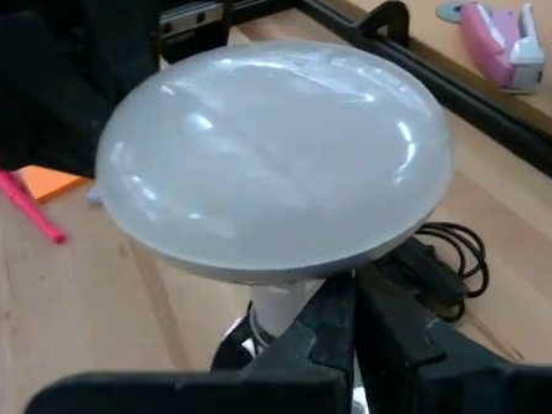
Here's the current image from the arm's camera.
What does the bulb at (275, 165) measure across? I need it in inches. 3.6 inches
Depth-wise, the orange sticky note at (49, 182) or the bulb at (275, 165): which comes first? the bulb
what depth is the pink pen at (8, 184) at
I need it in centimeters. 34.8 centimeters
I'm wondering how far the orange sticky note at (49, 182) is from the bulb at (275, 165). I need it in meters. 0.334 meters
